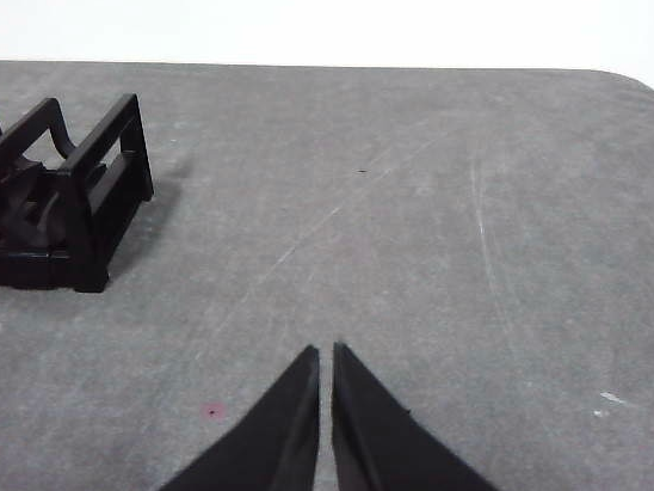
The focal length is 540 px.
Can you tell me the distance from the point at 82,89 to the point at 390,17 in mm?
366

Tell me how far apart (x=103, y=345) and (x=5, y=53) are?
55.9 centimetres

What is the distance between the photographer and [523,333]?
0.296m

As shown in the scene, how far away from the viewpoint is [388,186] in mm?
427

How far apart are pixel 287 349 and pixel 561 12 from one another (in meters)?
0.584

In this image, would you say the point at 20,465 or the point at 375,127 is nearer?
the point at 20,465

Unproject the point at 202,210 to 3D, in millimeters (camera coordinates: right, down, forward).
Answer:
(-90, -25, 389)

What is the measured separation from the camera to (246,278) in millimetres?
327

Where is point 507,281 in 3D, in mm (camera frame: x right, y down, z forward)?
(111, 22, 333)

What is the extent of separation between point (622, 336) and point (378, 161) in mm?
236

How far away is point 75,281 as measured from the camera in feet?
1.015

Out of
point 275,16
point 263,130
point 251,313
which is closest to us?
point 251,313

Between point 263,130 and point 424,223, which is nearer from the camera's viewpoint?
point 424,223

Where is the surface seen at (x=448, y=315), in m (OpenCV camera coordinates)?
(0.068, 0.040, 0.305)

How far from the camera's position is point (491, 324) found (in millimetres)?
301

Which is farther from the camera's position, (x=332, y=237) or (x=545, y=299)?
(x=332, y=237)

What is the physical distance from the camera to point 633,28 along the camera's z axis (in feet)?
2.158

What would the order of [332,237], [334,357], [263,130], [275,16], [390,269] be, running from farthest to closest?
1. [275,16]
2. [263,130]
3. [332,237]
4. [390,269]
5. [334,357]

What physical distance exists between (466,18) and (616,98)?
7.80 inches

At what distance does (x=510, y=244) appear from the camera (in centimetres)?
36.6

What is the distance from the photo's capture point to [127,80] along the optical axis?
613 mm

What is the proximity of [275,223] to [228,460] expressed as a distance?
30.4cm

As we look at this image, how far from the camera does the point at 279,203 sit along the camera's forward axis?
15.76 inches
